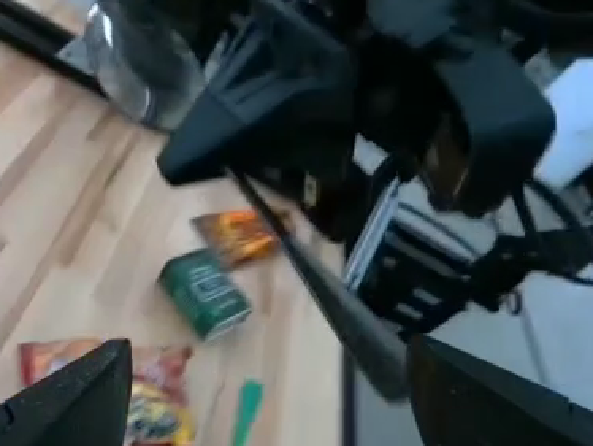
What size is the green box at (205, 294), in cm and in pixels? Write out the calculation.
True span ≈ 8.8 cm
Opposite edges: (177, 257), (231, 329)
Span in the image = √((231 − 177)² + (329 − 257)²) = 90 px
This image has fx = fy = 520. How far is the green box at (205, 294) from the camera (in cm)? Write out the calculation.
Depth = focal length × true span / span in the image = 520 × 8.8 / 90 = 50.8 cm
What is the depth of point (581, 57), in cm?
20.3
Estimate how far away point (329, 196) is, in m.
0.262
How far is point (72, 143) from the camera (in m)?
0.581
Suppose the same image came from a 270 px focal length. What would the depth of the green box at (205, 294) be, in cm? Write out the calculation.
Depth = focal length × true span / span in the image = 270 × 8.8 / 90 = 26.4 cm
